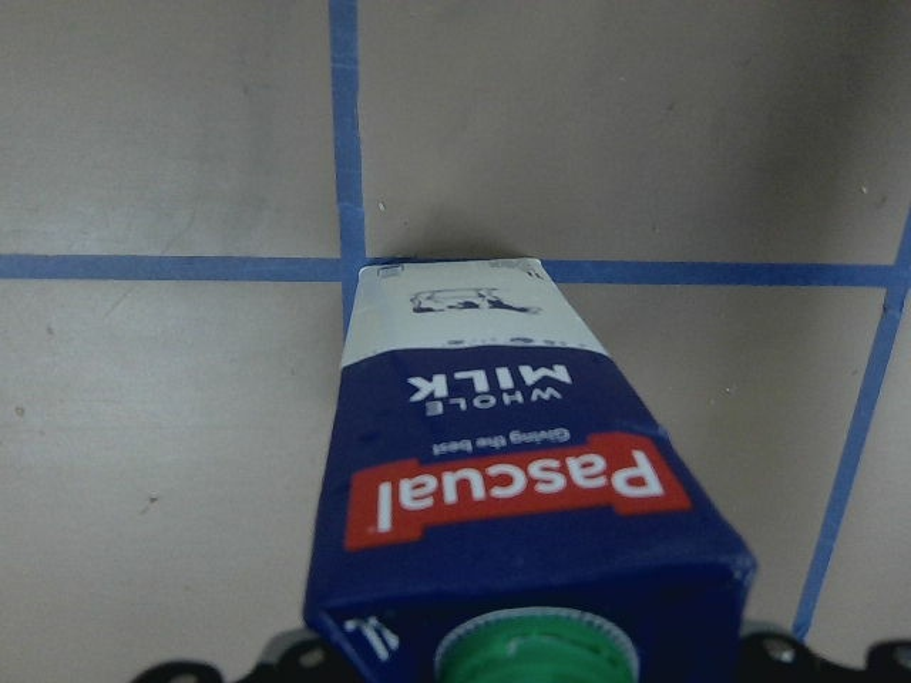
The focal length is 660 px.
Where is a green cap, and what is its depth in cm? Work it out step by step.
Pixel: (527, 648)
Edge pixels: (440, 645), (632, 645)
Apparent size = 632 − 440 = 192 px
Real size ≈ 3.3 cm
Depth = focal length × real size ÷ apparent size = 660 × 3.3 ÷ 192 = 11.3 cm
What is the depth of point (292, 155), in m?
0.254
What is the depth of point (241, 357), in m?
0.282
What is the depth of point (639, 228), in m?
0.273
